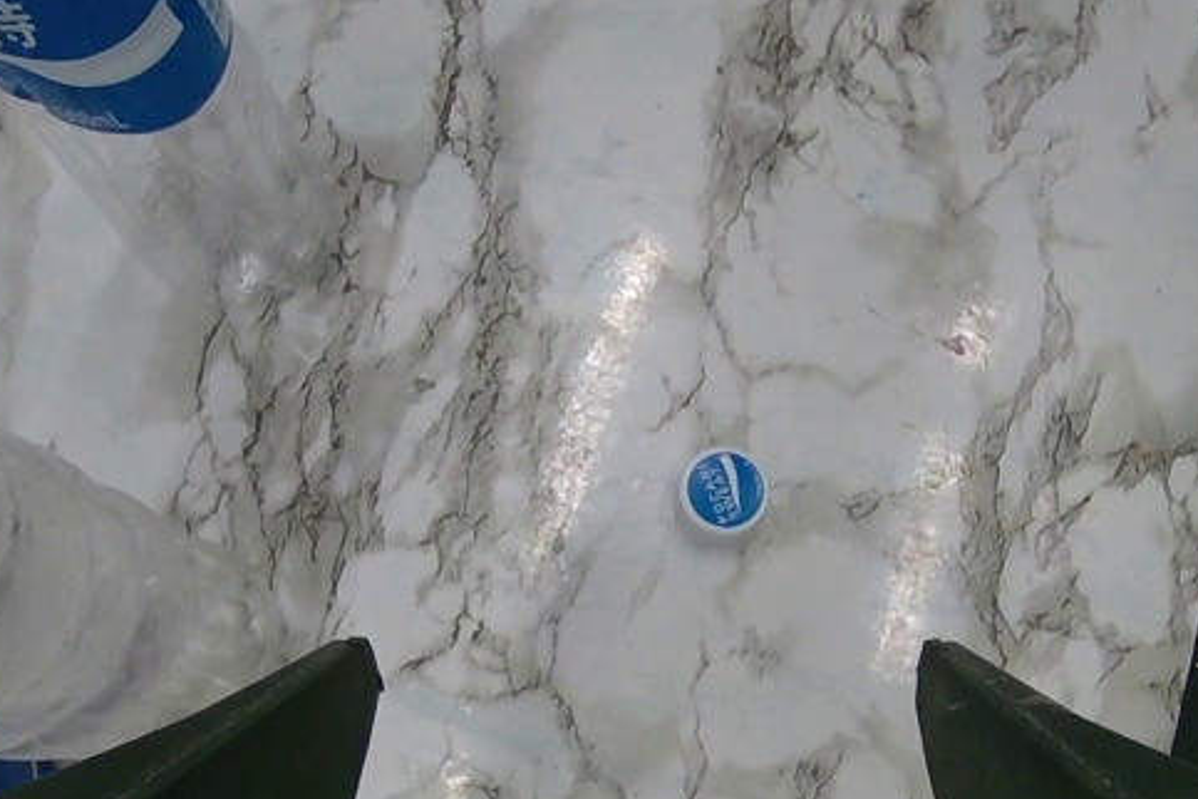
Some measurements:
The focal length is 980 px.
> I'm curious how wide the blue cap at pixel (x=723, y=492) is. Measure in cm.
2.8 centimetres.
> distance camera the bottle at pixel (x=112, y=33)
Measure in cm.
19.9 centimetres.
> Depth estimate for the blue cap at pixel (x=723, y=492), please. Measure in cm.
30.7 centimetres.
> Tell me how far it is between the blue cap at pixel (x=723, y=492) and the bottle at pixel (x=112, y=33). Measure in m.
0.192 metres.
